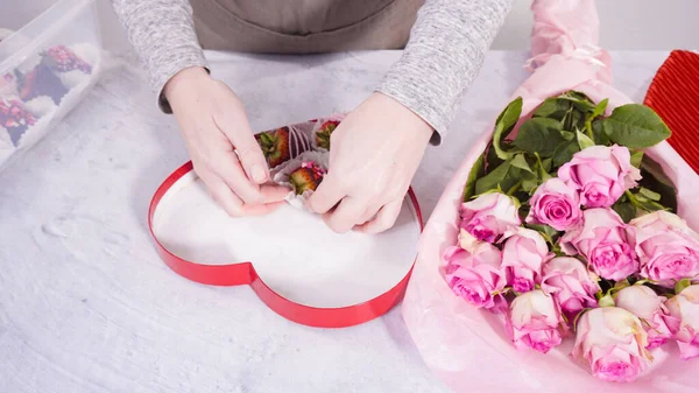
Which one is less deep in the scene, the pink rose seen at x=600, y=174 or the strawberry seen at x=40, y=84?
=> pink rose
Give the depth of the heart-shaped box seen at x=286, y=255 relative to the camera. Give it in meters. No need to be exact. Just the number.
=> 0.85
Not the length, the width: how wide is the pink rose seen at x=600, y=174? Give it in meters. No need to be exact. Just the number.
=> 0.06
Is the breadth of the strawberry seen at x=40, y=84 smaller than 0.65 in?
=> Nope.
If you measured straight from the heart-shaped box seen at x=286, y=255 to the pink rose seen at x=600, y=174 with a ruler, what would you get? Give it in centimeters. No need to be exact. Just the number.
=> 29
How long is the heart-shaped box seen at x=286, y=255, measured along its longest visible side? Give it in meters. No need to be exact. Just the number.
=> 0.24
